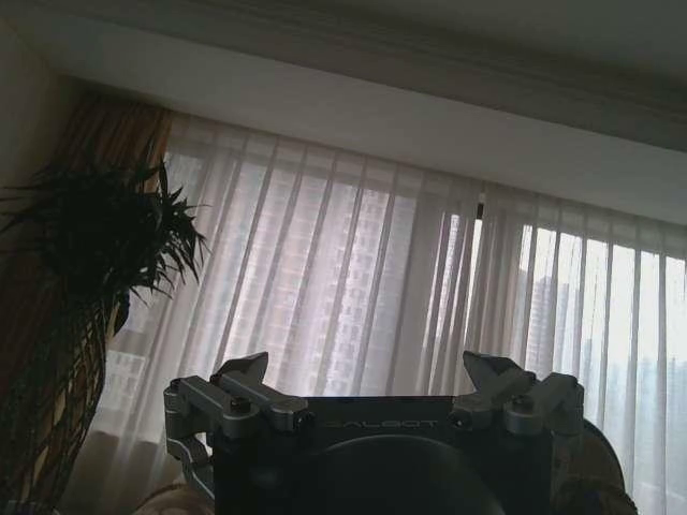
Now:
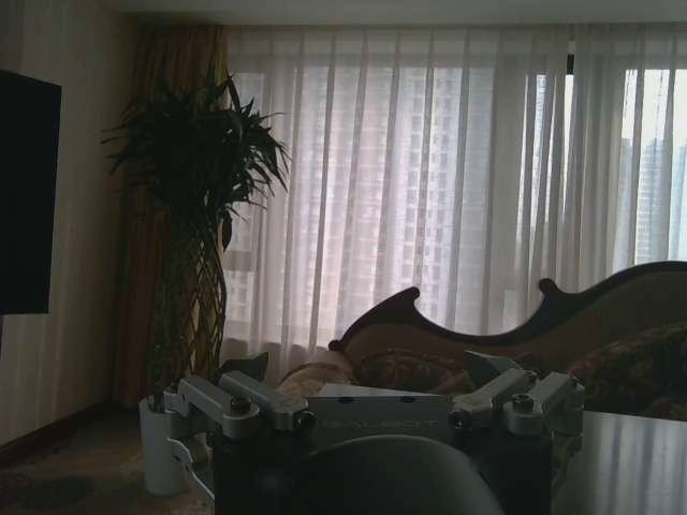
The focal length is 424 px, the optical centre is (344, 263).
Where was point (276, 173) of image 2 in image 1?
[190, 263]
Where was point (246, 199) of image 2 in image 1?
[151, 285]
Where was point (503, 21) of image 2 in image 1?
[428, 166]
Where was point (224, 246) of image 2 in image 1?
[116, 330]
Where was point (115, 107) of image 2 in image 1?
[31, 162]
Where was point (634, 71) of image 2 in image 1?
[530, 228]
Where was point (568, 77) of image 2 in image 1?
[477, 222]
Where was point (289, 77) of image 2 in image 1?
[226, 172]
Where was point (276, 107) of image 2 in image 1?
[206, 198]
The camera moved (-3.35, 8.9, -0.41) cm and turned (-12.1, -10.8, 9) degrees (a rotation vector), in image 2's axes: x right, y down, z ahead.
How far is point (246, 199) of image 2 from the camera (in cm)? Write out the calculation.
Same point in image 1: (151, 285)
Lens distortion: small
Corrected for the turn = (151, 285) rotated by (12.1, 10.8, -9) degrees = (239, 219)
Disparity in y = 219 - 199 = 20 px
Pixels from centre = 219 - 263 = -44 px
Depth = (focal length · move down - pixels from centre · move ahead) / disparity = (424 · 8.9 - (-44) · (-0.41)) / 20 = (3773.6 - 18.04) / 20 = 3755.56 / 20 = 187.8 cm
